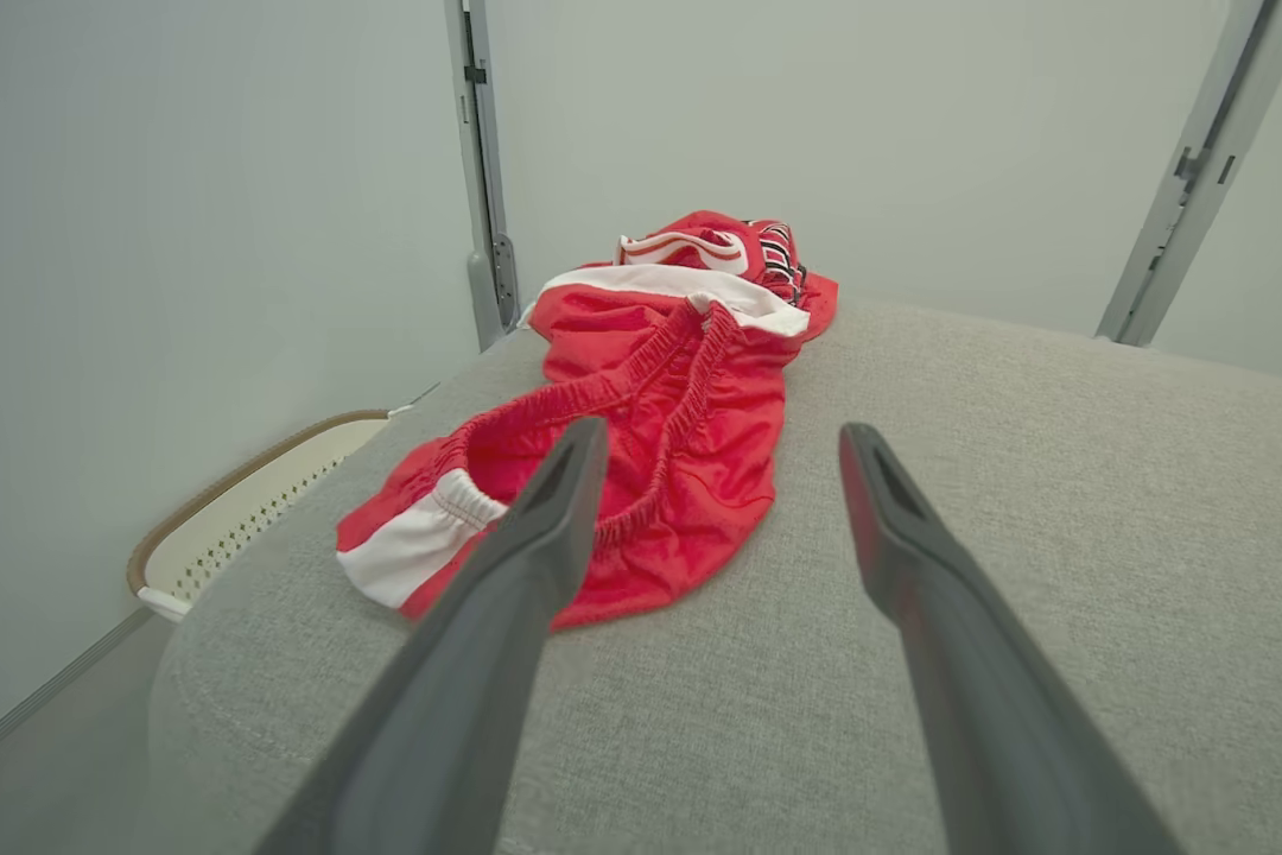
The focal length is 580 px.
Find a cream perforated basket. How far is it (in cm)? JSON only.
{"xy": [181, 556], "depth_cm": 53.8}
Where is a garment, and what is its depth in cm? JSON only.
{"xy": [677, 324], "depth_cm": 32.4}
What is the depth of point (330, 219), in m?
0.641
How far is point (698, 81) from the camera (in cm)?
81.8
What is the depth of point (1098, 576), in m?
0.257
